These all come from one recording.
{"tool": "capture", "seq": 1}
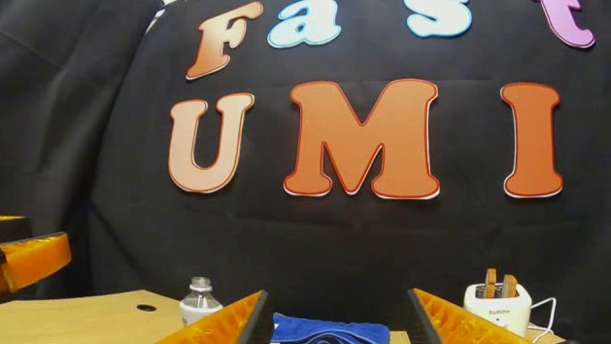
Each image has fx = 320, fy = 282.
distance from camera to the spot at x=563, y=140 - 0.510 m
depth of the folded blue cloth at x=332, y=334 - 0.560 m
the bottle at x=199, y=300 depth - 0.361 m
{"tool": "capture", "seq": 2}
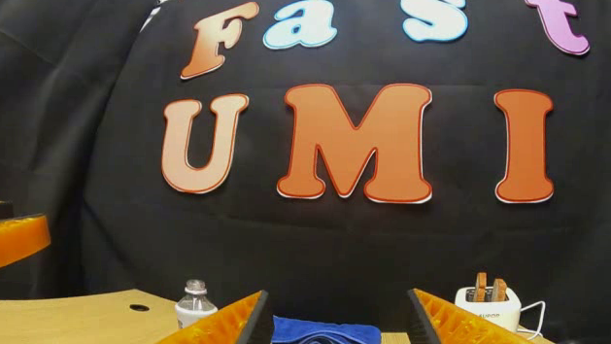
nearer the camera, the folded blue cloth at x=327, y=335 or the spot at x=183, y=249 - the folded blue cloth at x=327, y=335
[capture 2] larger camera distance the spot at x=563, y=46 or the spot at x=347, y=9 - the spot at x=347, y=9
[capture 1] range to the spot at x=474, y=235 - 0.593 m
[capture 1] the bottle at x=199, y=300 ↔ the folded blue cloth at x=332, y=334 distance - 0.336 m
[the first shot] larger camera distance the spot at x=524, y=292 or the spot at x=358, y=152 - the spot at x=358, y=152
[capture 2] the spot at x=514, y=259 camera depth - 0.561 m
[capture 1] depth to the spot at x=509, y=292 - 0.431 m
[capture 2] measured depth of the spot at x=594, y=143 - 0.484 m
